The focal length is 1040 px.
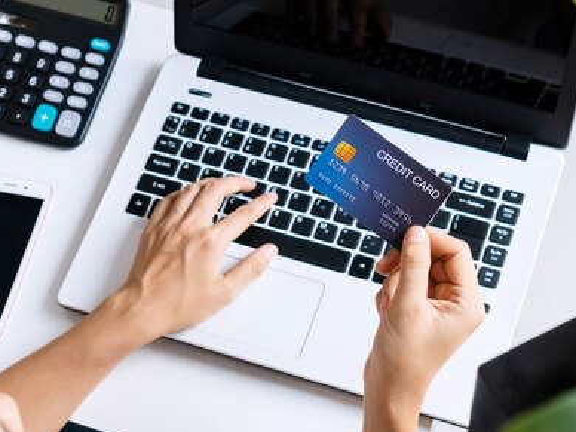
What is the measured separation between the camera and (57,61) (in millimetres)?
1124

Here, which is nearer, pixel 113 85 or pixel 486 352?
pixel 486 352

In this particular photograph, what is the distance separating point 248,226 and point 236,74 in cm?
18

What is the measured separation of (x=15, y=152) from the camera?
1.12 meters

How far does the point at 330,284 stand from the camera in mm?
1002

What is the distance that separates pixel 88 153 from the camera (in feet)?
3.67

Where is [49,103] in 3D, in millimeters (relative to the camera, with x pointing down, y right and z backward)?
(-121, -254, -1111)

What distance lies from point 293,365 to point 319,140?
24 centimetres

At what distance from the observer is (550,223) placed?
115cm

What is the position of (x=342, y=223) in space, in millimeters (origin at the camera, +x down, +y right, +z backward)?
(7, 53, -1016)

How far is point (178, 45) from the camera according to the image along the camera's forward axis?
1.11 metres

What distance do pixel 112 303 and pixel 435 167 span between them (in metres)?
0.35

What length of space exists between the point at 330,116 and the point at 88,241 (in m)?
0.28

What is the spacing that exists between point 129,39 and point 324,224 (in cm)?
34

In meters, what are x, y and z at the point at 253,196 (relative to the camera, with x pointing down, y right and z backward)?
(-0.02, -0.04, -1.05)

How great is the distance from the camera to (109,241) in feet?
3.46

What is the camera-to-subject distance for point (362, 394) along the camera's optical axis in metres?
0.96

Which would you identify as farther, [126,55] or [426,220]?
[126,55]

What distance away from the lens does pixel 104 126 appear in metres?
1.13

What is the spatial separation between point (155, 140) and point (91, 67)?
0.12 meters
